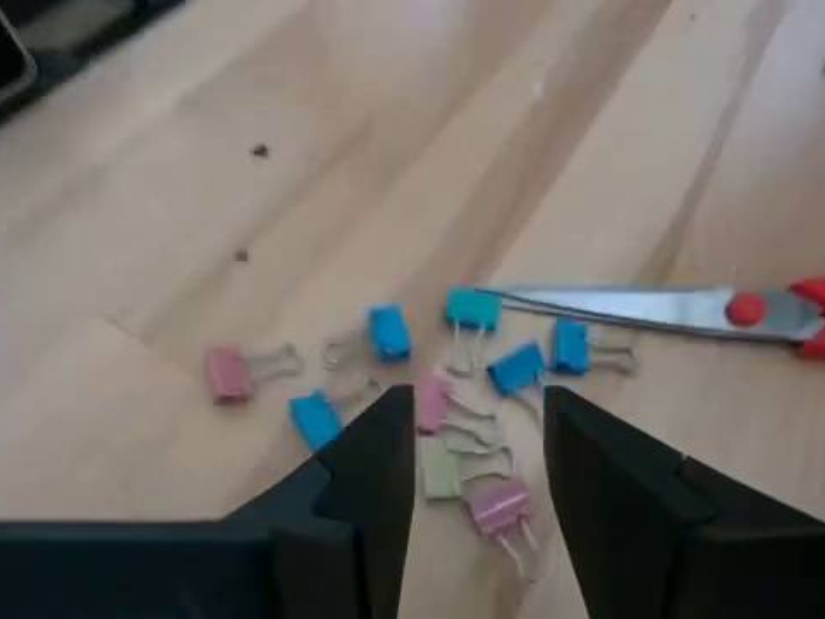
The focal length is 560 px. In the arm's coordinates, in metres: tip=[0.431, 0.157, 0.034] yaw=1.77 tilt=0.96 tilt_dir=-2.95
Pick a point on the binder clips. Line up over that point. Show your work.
Binder clips: pixel (437, 387)
Going straight down, the gripper lands at: (460, 468)
Gap right in the picture: about -0.005 m
Gap up in the picture: about 0.021 m
Picture right, in the arm's axes = (cos(yaw), sin(yaw)) = (cos(1.77), sin(1.77)) = (-0.198, 0.980)
Picture up, in the arm's axes = (-sin(yaw), cos(yaw)) = (-0.980, -0.198)
Move = gap right * picture right + gap up * picture up = -0.005 * (-0.198, 0.980) + 0.021 * (-0.980, -0.198) = (-0.020, -0.009) m
Goal = tip + move = (0.431, 0.157) + (-0.020, -0.009) = (0.411, 0.148) m
Distance to move = sqrt((-0.020)^2 + (-0.009)^2) = 0.022 m
Already lined up (within 0.02 m)? 0.022 >= 0.02, so no
